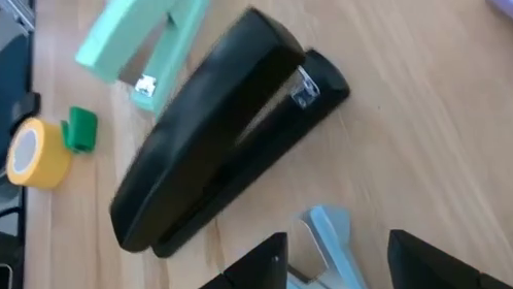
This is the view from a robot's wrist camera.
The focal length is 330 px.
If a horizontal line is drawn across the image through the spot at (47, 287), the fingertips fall above it.
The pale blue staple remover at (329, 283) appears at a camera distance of 0.14 meters.
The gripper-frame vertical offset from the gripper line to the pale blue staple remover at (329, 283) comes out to 0.03 meters down.
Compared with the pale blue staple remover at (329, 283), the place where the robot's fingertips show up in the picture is higher.
